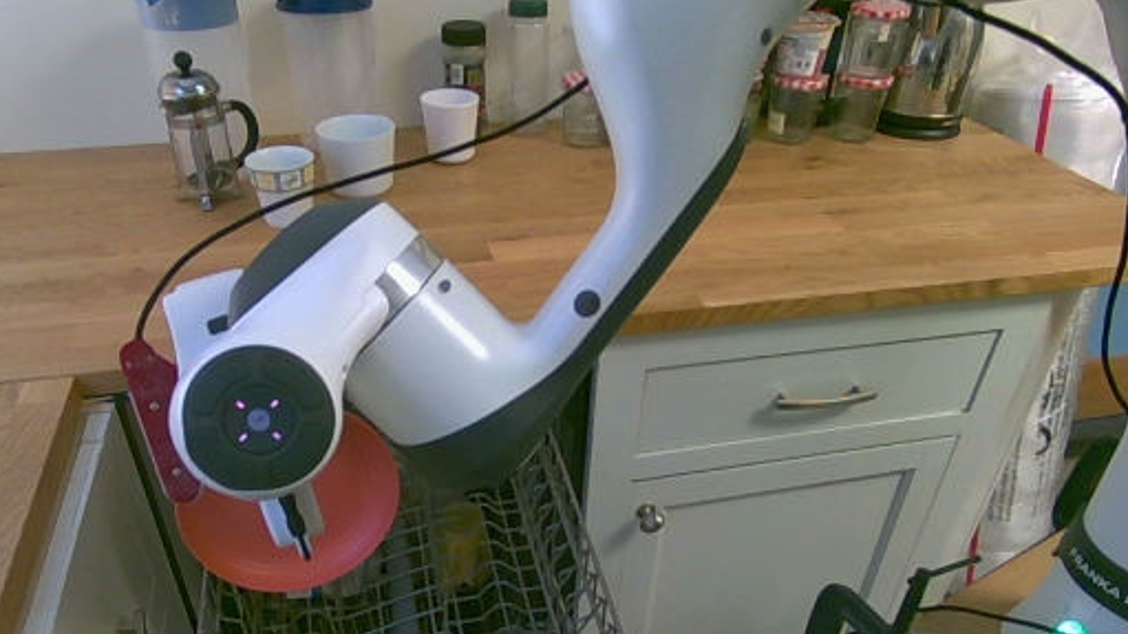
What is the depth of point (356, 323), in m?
0.426
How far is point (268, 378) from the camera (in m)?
0.396
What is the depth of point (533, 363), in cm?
46.3
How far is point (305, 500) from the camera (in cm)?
57.8
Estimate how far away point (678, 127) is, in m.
0.402
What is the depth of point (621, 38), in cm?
38.5
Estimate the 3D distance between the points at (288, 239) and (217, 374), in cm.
9.1
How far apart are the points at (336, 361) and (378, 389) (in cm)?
5.0
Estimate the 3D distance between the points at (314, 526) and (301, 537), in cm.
2.2
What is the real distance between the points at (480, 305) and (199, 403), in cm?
16.0
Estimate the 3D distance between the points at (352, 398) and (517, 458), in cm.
9.8
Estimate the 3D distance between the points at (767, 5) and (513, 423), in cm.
22.9
